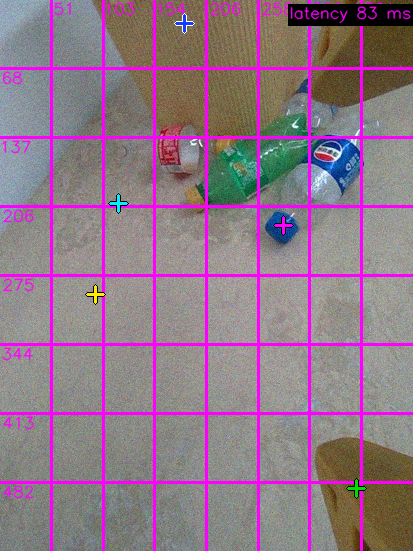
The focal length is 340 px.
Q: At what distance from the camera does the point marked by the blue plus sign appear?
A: Depth: 337 millimetres.
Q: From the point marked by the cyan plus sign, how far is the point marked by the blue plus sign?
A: That's roughly 232 millimetres.
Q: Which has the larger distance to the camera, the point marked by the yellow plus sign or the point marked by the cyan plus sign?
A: The more distant is the point marked by the cyan plus sign.
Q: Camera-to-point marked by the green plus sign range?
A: Looks like 75 millimetres.
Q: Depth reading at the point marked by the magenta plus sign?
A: It's about 328 millimetres away.
